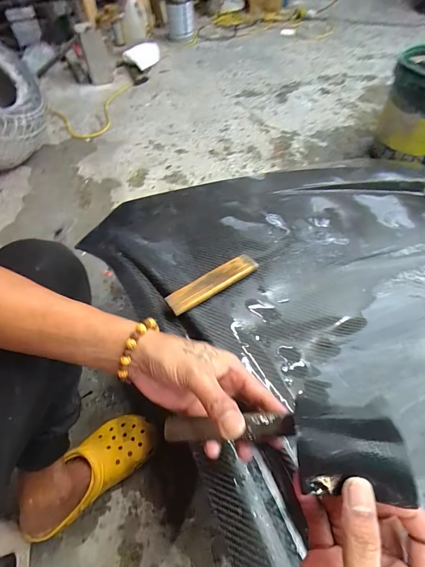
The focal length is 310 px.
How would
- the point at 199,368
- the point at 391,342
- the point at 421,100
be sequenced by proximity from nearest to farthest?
the point at 199,368 < the point at 391,342 < the point at 421,100

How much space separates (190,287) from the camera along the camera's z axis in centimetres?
47.2

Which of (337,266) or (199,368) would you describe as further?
(337,266)

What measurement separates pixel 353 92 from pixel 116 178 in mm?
1280

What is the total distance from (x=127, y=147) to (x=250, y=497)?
1.310m

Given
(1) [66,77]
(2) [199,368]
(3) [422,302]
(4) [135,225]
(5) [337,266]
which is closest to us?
(2) [199,368]

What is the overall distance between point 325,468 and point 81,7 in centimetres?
250.2

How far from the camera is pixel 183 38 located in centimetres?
218.8

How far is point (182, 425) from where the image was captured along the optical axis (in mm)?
291

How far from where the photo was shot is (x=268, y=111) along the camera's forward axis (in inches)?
57.34

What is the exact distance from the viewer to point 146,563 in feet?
1.763

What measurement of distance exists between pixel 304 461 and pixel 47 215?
1107 millimetres

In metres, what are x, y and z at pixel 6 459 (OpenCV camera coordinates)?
(-0.222, 0.189, 0.338)

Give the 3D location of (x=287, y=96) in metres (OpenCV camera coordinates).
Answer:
(0.368, -0.920, 1.547)

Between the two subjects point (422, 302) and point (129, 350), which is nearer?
point (129, 350)

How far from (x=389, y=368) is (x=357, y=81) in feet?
5.798

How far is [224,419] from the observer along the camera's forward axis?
0.796ft

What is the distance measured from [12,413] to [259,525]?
0.289 meters

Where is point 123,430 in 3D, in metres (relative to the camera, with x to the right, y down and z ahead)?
(-0.177, 0.292, 0.626)

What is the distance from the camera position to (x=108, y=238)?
1.940 feet

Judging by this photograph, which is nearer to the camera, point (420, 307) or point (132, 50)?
point (420, 307)

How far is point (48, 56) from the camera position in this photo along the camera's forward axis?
1736 mm

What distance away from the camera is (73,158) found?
1.241 meters
